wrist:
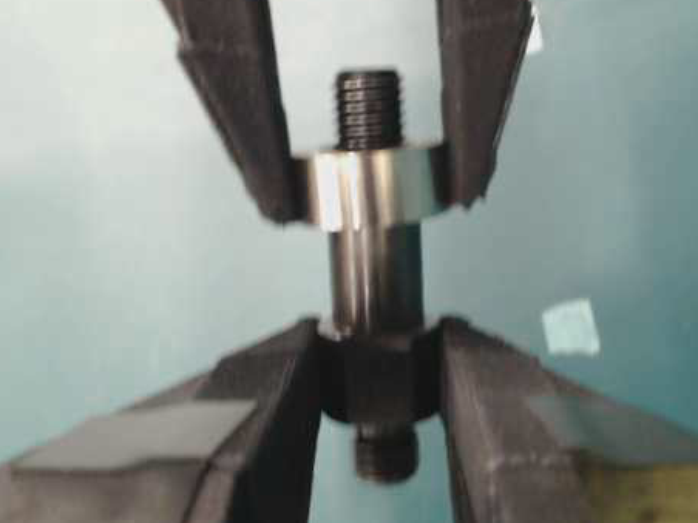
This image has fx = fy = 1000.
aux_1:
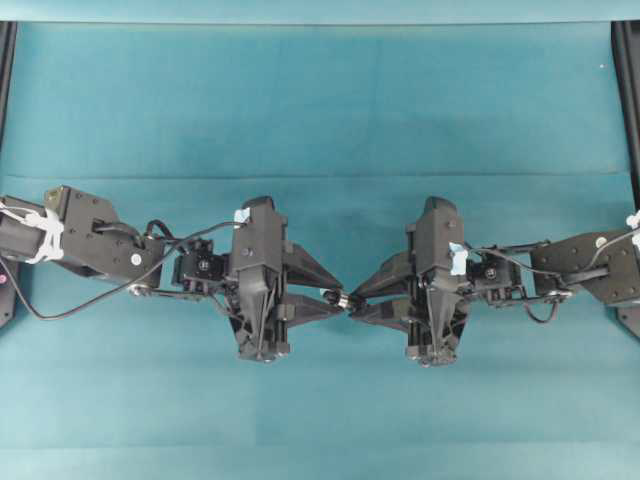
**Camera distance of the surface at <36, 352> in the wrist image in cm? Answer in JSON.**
{"result_cm": 26.5}

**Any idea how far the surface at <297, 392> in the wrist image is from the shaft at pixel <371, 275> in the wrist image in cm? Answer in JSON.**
{"result_cm": 2.5}

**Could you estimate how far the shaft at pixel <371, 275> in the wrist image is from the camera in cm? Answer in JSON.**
{"result_cm": 13.9}

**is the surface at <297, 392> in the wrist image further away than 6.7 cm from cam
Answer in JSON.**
{"result": true}

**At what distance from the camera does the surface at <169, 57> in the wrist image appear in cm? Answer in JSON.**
{"result_cm": 30.4}

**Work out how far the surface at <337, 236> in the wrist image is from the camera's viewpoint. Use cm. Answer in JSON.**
{"result_cm": 14.2}

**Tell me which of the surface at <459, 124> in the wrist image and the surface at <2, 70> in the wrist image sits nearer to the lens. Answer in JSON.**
{"result": "surface at <459, 124> in the wrist image"}

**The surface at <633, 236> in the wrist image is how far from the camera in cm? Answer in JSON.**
{"result_cm": 24.3}

